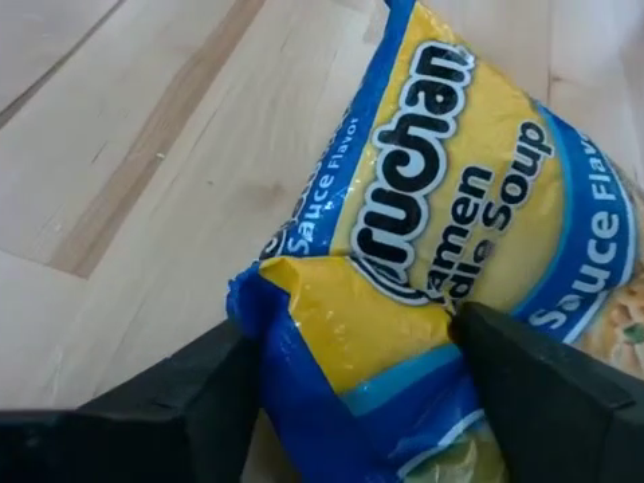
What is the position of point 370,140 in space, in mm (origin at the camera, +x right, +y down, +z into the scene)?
(10, -21, 89)

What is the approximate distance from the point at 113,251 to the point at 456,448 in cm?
9.2

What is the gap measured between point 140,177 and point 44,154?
0.084ft

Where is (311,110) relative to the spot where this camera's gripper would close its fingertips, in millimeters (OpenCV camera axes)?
(-15, -66, 44)

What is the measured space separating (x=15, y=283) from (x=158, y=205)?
0.038 meters

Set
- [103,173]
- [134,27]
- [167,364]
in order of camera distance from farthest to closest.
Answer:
[134,27]
[103,173]
[167,364]

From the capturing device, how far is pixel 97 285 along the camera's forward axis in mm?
105

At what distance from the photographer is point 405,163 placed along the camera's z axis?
0.088 m

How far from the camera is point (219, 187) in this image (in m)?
0.128

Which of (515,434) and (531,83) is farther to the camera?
(531,83)

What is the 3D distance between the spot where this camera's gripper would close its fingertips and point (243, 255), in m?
0.038

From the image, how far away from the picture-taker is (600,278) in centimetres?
9.6

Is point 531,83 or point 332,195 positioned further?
point 531,83

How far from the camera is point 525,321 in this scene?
9.6cm

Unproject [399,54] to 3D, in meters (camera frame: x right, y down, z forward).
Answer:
(0.017, -0.040, 0.094)

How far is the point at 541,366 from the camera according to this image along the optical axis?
72 millimetres

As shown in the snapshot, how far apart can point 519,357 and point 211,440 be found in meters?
0.055

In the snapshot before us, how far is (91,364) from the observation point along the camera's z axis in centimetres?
9.7

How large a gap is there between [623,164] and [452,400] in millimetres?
156

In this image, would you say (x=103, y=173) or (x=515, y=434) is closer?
(x=515, y=434)

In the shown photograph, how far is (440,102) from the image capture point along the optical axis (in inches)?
3.56

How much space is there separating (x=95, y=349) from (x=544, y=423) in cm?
9.3

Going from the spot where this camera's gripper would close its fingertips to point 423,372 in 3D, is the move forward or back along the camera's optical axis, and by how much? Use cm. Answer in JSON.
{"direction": "back", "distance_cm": 2.8}

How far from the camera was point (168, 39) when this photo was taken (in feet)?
0.501

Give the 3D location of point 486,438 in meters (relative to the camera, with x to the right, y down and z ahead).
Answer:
(0.032, 0.039, 0.085)

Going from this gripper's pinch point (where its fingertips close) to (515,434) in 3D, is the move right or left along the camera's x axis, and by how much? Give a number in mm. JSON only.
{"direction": "right", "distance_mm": 25}

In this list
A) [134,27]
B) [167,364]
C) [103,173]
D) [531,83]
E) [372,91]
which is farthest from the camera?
[531,83]
